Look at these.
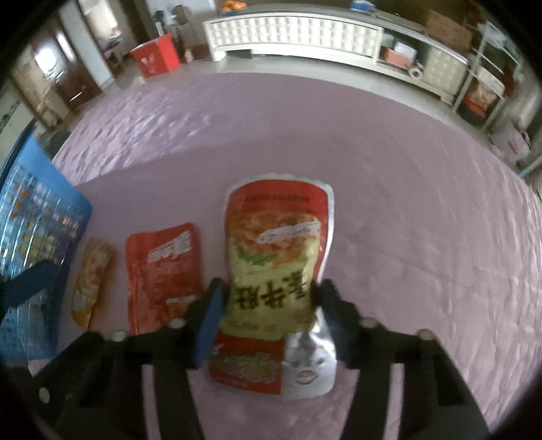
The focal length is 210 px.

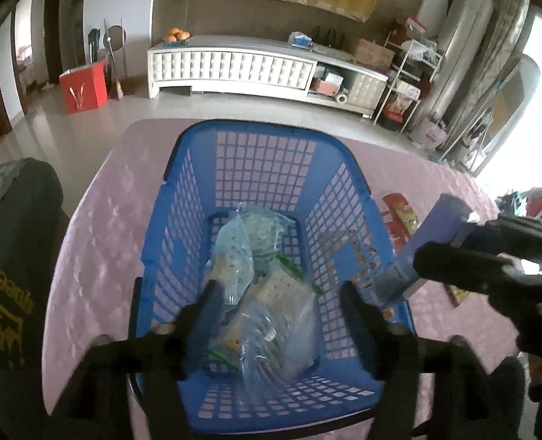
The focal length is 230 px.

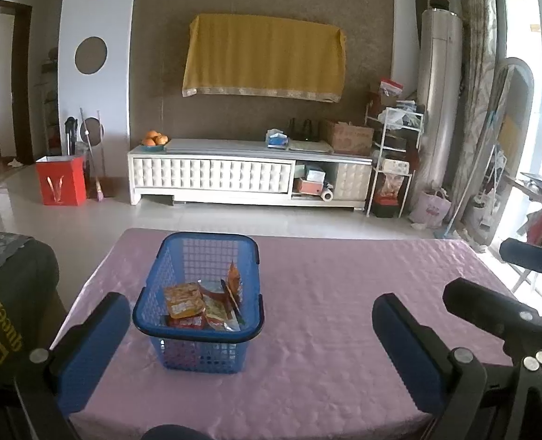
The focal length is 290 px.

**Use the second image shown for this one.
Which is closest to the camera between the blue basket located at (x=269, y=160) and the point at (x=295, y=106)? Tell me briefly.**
Closer: the blue basket located at (x=269, y=160)

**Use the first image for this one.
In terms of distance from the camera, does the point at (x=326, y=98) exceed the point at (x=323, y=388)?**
yes

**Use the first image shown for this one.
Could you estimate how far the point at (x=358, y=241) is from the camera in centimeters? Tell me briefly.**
I'd say 13.7 centimetres.

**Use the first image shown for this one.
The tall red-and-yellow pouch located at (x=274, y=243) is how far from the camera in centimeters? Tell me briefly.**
12.2 centimetres from the camera.

